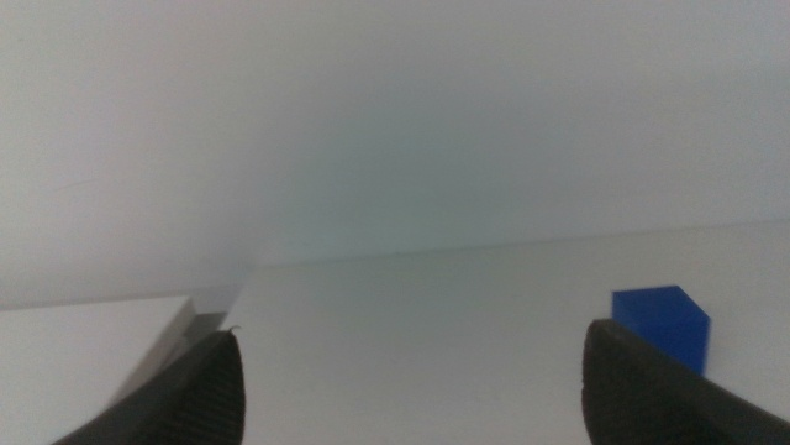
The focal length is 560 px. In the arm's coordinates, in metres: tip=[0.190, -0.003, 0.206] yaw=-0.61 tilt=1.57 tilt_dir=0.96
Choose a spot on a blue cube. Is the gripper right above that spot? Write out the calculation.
Blue cube: at (657, 310)
Going straight down, the gripper lands: below the image
Error right in the image ≈ 0.168 m
Error up in the image ≈ 0.243 m
Image right, in the arm's axes = (cos(yaw), sin(yaw)) = (cos(-0.61), sin(-0.61)) = (0.820, -0.573)
Image up, in the arm's axes = (-sin(yaw), cos(yaw)) = (0.573, 0.820)
Move = error right × image right + error up × image up = 0.168 × (0.820, -0.573) + 0.243 × (0.573, 0.820) = (0.277, 0.103) m
Target = tip + move = (0.190, -0.003) + (0.277, 0.103) = (0.467, 0.100) m
Distance to move = √(0.277² + 0.103²) = 0.296 m
Lined up (within 0.02 m)? 0.296 ≥ 0.02, so no
